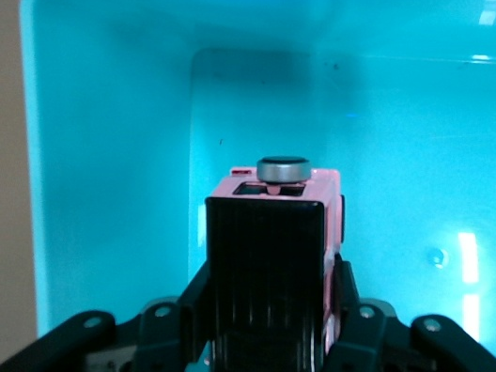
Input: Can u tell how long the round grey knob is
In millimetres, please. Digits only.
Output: 21
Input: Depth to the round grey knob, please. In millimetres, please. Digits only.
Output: 136
